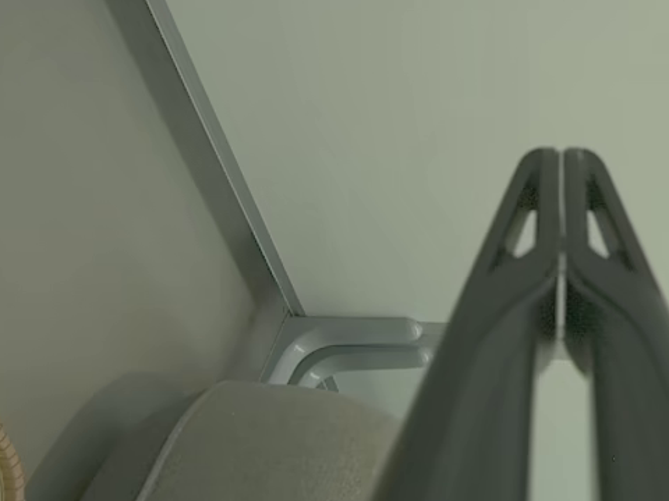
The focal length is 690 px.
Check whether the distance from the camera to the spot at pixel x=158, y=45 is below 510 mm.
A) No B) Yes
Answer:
A
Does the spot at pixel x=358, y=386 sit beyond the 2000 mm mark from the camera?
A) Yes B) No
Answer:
B
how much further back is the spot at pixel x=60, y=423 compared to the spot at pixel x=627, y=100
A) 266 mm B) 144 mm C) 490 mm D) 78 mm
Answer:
B
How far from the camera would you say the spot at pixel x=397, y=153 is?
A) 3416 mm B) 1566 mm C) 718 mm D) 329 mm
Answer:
C
